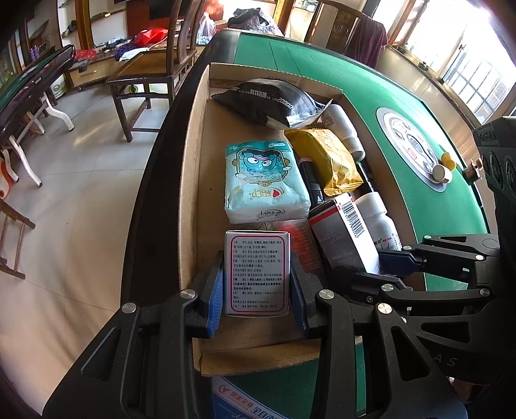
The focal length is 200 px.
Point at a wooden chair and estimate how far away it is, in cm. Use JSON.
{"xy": [151, 70], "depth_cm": 71.0}
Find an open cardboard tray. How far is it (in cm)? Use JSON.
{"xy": [188, 193], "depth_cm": 12.9}
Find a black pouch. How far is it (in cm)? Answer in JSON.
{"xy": [268, 99], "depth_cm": 16.2}
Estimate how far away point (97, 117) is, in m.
1.13
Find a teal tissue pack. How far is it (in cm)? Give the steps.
Pixel: (262, 180)
Edge pixels: (225, 183), (302, 180)
Size in pixels = sqrt((302 - 225)^2 + (183 - 180)^2) = 77 px
Physical size ≈ 5.2 cm
Distance from the camera = focal length * physical size / size in pixels = 200 * 5.2 / 77 = 13.5 cm
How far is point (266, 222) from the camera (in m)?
0.13
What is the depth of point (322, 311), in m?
0.07
